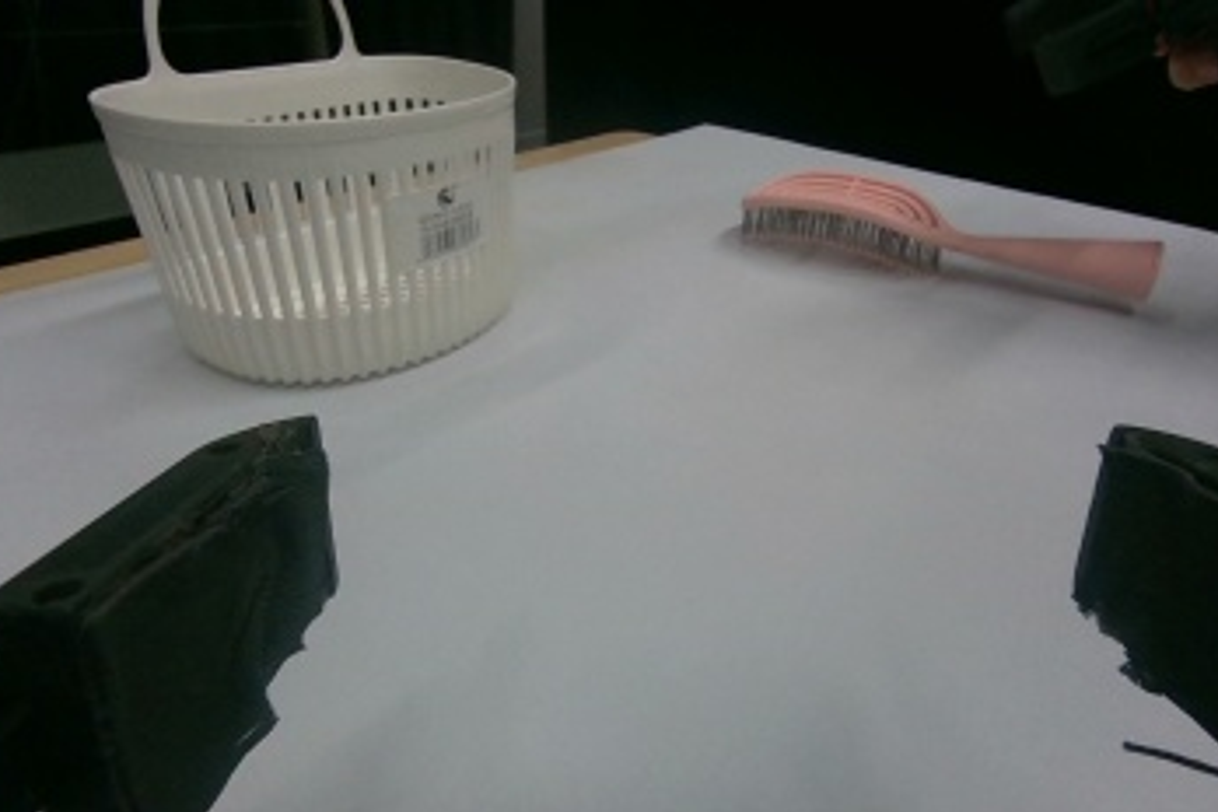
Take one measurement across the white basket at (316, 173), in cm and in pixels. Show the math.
True size: about 13.7 cm
Edge pixels: (127, 192), (509, 192)
Size in the image = 509 - 127 = 382 px
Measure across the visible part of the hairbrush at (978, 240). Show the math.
True size: about 21.7 cm
Edge pixels: (751, 196), (1157, 275)
Size in the image = sqrt((1157 - 751)^2 + (275 - 196)^2) = 414 px
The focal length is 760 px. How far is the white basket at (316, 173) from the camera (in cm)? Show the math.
Distance from the camera = focal length * true size / size in the image = 760 * 13.7 / 382 = 27.3 cm
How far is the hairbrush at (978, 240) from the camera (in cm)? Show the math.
Distance from the camera = focal length * true size / size in the image = 760 * 21.7 / 414 = 39.8 cm
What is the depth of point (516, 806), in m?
0.163
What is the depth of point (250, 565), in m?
0.073
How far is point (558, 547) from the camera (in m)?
0.231
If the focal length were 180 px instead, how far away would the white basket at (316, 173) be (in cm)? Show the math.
Distance from the camera = focal length * true size / size in the image = 180 * 13.7 / 382 = 6.5 cm
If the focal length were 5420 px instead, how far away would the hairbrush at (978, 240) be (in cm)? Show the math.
Distance from the camera = focal length * true size / size in the image = 5420 * 21.7 / 414 = 284.1 cm
